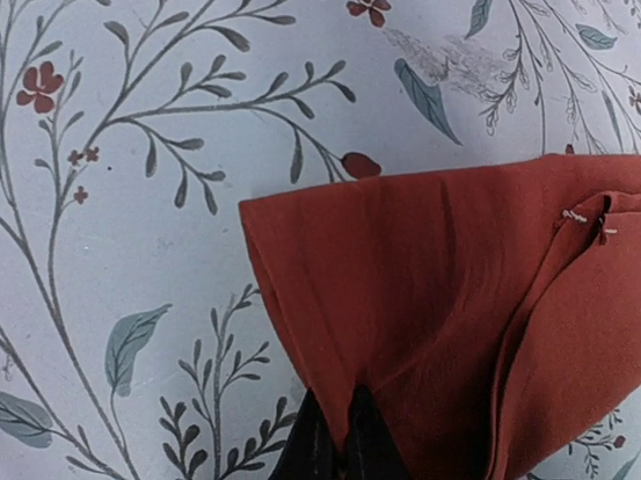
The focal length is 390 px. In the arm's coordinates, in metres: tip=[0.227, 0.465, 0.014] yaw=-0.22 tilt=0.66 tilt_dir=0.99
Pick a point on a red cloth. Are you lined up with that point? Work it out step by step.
Red cloth: pixel (499, 322)
Going straight down, the gripper lands at: (339, 400)
Gap right in the picture ~ 0.048 m
Gap up in the picture ~ 0.017 m
Picture right, in the arm's axes = (cos(yaw), sin(yaw)) = (cos(-0.22), sin(-0.22)) = (0.976, -0.218)
Picture up, in the arm's axes = (-sin(yaw), cos(yaw)) = (0.218, 0.976)
Move = gap right * picture right + gap up * picture up = 0.048 * (0.976, -0.218) + 0.017 * (0.218, 0.976) = (0.051, 0.006) m
Goal = tip + move = (0.227, 0.465) + (0.051, 0.006) = (0.278, 0.471) m
Distance to move = sqrt(0.051**2 + 0.006**2) = 0.051 m
Lined up (within 0.02 m)? 0.051 >= 0.02, so no
